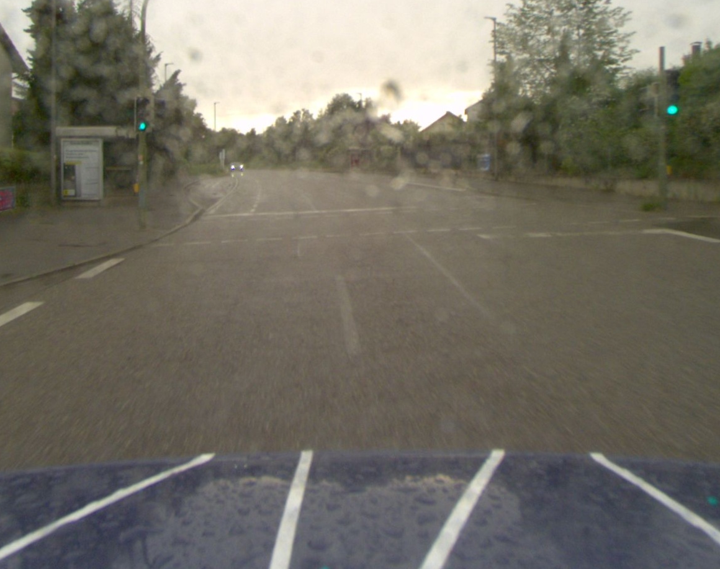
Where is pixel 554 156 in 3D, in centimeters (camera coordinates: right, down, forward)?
(831, -562, 2466)

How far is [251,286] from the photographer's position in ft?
25.4

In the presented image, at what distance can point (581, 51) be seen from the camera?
948 inches

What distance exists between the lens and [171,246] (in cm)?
1131

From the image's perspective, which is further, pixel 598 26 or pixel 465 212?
pixel 598 26

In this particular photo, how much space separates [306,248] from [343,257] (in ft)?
4.62

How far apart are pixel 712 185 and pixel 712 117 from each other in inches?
72.9

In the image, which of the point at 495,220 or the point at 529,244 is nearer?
the point at 529,244

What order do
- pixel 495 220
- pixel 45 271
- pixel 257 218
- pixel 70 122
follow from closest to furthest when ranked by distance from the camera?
1. pixel 45 271
2. pixel 495 220
3. pixel 257 218
4. pixel 70 122

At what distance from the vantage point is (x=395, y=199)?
1994 centimetres

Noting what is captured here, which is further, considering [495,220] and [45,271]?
[495,220]

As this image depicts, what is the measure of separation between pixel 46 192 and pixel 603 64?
23.0 metres

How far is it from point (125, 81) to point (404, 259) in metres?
18.5

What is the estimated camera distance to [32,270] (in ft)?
28.9

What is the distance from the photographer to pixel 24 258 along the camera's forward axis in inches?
382

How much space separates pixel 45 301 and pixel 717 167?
1640 cm

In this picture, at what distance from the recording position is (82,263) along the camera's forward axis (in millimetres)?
9451

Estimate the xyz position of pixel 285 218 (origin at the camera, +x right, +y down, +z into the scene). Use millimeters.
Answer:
(-2189, -1938, 16055)

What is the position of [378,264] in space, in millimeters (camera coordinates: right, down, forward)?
(243, -341, 8752)

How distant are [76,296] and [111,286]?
20.8 inches

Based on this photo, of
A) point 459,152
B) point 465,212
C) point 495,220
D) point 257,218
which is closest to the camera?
point 495,220

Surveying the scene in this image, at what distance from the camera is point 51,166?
18.1 metres

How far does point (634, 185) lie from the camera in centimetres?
1869
